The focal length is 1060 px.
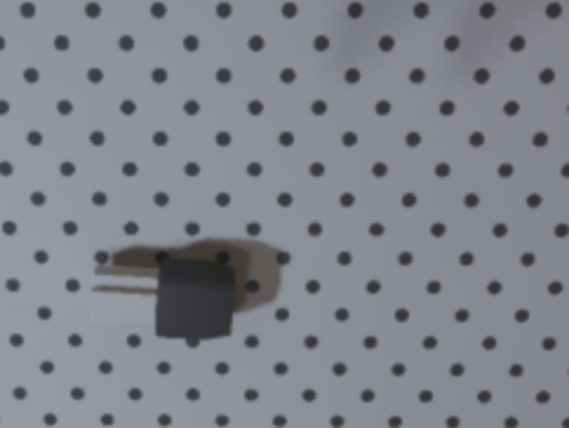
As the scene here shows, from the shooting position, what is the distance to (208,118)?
23.9 cm

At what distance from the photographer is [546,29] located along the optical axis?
238 millimetres

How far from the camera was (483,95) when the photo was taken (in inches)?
9.50

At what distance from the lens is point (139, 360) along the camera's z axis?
25.6 cm

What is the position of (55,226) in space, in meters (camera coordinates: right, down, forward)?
(-0.054, 0.003, 0.245)

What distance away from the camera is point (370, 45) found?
0.777ft

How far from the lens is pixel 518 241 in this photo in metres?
0.252

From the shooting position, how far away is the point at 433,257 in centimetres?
25.2

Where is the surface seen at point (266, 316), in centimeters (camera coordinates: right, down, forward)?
(-0.4, 2.5, 25.4)

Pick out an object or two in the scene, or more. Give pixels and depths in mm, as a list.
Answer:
- plug [168, 297]: 236 mm

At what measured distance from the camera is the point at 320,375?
25.9 centimetres
